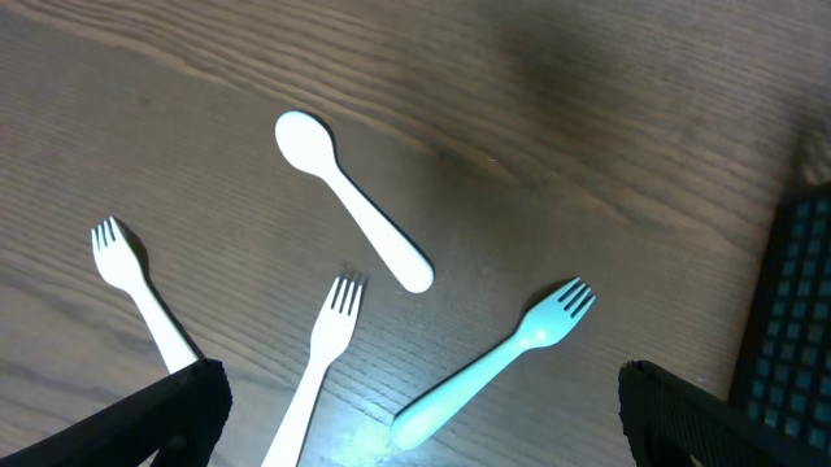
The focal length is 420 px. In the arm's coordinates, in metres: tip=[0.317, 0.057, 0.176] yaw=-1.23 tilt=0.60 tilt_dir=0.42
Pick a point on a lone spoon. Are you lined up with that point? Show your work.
Lone spoon: pixel (352, 195)
Spot straight below the gripper: (429, 324)
Offset right in the image ≈ -0.054 m
Offset up in the image ≈ 0.087 m
Image right, in the arm's axes = (cos(yaw), sin(yaw)) = (cos(-1.23), sin(-1.23)) = (0.334, -0.942)
Image up, in the arm's axes = (-sin(yaw), cos(yaw)) = (0.942, 0.334)
Move = offset right × image right + offset up × image up = -0.054 × (0.334, -0.942) + 0.087 × (0.942, 0.334) = (0.064, 0.080) m
Target = tip + move = (0.317, 0.057) + (0.064, 0.080) = (0.381, 0.137) m
Distance to move = √(0.064² + 0.080²) = 0.102 m
Lined up (within 0.02 m)? 0.102 ≥ 0.02, so no
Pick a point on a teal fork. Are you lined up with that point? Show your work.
Teal fork: pixel (500, 363)
Spot straight below the gripper: (429, 324)
Offset right in the image ≈ 0.046 m
Offset up in the image ≈ -0.024 m
Image right, in the arm's axes = (cos(yaw), sin(yaw)) = (cos(-1.23), sin(-1.23)) = (0.334, -0.942)
Image up, in the arm's axes = (-sin(yaw), cos(yaw)) = (0.942, 0.334)
Move = offset right × image right + offset up × image up = 0.046 × (0.334, -0.942) + (-0.024) × (0.942, 0.334) = (-0.007, -0.051) m
Target = tip + move = (0.317, 0.057) + (-0.007, -0.051) = (0.310, 0.006) m
Distance to move = √((-0.007)² + (-0.051)²) = 0.051 m
Lined up (within 0.02 m)? 0.051 ≥ 0.02, so no
